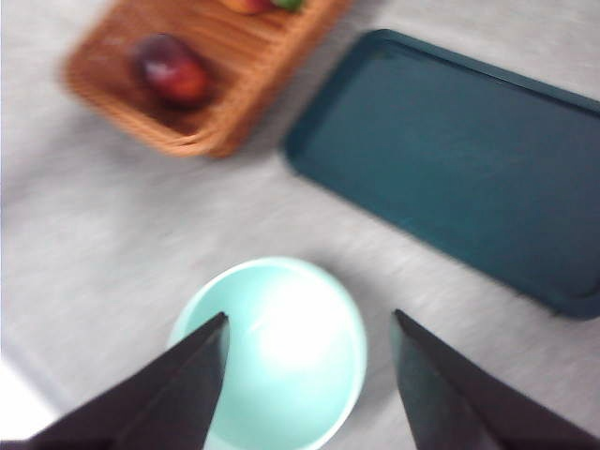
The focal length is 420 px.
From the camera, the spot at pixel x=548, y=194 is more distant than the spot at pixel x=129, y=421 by 23.2 centimetres.
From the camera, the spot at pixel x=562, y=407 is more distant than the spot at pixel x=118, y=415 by 18.3 centimetres.
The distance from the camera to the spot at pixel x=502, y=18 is 37.1 centimetres.
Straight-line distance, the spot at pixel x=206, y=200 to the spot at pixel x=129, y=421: 30.8 centimetres.
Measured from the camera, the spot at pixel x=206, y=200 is 36.9 centimetres away.
